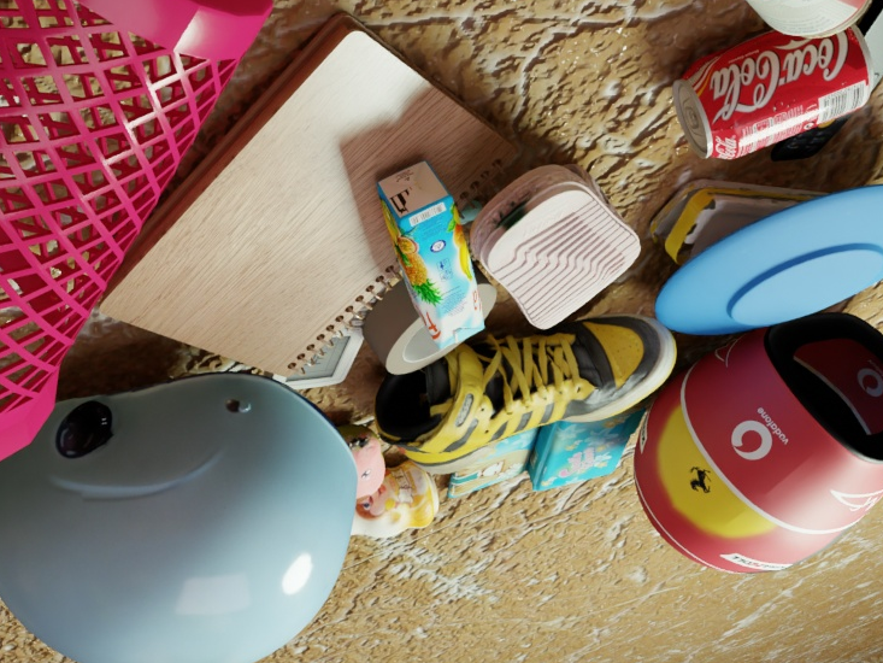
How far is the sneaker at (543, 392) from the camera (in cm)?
85.1
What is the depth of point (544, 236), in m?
0.69
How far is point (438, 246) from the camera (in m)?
0.64
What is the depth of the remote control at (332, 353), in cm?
76.4
